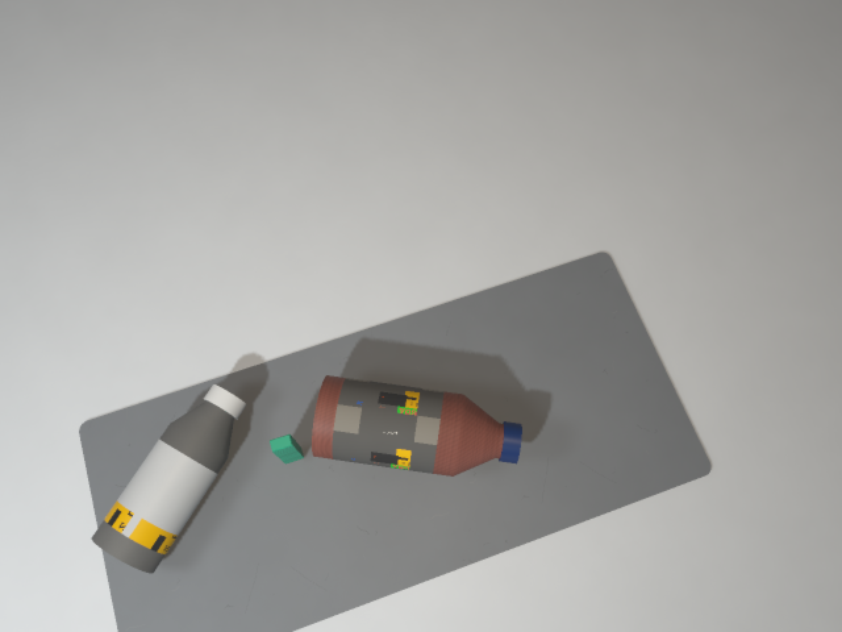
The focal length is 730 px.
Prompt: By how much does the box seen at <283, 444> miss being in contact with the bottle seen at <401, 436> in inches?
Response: Approx. 0.5 inches.

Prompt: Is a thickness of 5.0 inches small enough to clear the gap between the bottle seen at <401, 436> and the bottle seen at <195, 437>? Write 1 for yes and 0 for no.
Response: 0

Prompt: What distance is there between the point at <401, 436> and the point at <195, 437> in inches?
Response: Approx. 5.9 inches.

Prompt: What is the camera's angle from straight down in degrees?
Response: Approx. 20°.

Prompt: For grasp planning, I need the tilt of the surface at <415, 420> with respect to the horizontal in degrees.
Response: Approx. 0°.

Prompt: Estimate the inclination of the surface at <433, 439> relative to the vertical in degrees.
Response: Approx. 69°.

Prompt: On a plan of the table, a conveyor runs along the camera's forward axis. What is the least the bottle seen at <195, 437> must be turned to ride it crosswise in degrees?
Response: Approx. 61°.

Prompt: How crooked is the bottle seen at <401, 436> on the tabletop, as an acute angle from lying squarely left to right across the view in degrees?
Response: Approx. 8°.

